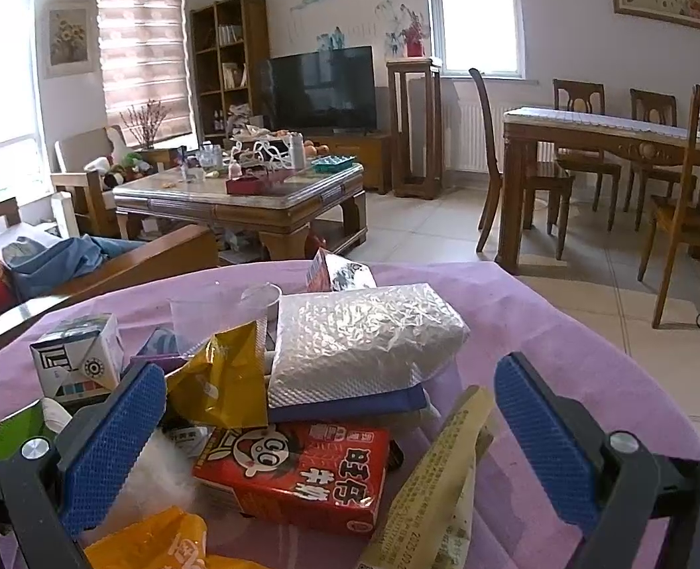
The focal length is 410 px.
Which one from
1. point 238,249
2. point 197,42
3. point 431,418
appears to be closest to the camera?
point 431,418

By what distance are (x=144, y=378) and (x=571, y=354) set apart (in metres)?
0.286

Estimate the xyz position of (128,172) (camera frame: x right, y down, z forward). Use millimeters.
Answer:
(-1834, -899, 2958)

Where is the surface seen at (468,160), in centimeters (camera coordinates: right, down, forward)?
(102.9, -104.7, 330.6)

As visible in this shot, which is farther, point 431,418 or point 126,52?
point 126,52

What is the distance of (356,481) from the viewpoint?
6.75 inches

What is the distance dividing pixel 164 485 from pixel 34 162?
3.885m

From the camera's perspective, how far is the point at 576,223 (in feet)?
8.093

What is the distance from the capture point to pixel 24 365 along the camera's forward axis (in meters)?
0.288

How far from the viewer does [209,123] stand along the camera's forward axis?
4.219 metres

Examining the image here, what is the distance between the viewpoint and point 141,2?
311.7cm

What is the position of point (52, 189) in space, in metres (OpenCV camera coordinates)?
(-2.652, -0.798, 2.896)

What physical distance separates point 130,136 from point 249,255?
8.490 ft

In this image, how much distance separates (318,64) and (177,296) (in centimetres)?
357.4

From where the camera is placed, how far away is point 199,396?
0.657ft

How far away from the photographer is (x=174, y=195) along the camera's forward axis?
2.051m

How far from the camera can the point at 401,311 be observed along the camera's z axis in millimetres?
232

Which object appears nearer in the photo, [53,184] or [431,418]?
[431,418]

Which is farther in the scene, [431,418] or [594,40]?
[594,40]

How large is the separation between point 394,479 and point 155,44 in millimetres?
4688

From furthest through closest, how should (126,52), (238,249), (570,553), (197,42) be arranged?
(197,42), (126,52), (238,249), (570,553)

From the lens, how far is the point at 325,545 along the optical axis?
169mm

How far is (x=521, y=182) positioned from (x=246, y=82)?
10.320 feet
